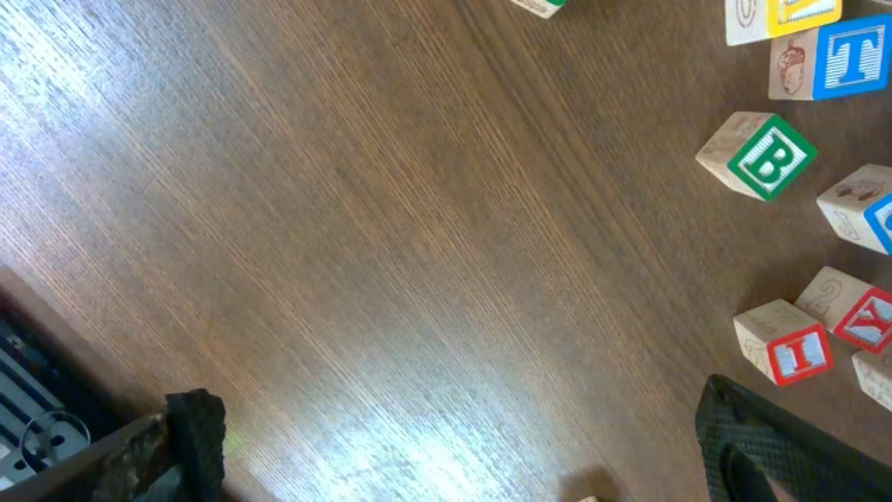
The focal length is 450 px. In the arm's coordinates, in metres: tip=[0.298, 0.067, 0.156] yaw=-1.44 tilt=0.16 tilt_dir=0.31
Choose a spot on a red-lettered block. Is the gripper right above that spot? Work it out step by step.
Red-lettered block: at (850, 304)
Where the gripper would land: (454, 222)
Offset right in the picture ≈ 0.208 m
Offset up in the picture ≈ -0.033 m
Picture right, in the arm's axes = (cos(yaw), sin(yaw)) = (cos(-1.44), sin(-1.44)) = (0.130, -0.991)
Picture up, in the arm's axes = (-sin(yaw), cos(yaw)) = (0.991, 0.130)
Move = offset right * picture right + offset up * picture up = 0.208 * (0.130, -0.991) + (-0.033) * (0.991, 0.130) = (-0.006, -0.210) m
New position = tip + move = (0.298, 0.067) + (-0.006, -0.210) = (0.292, -0.143) m
Length of the move = sqrt((-0.006)^2 + (-0.210)^2) = 0.210 m
Lined up (within 0.02 m)? 0.210 >= 0.02, so no
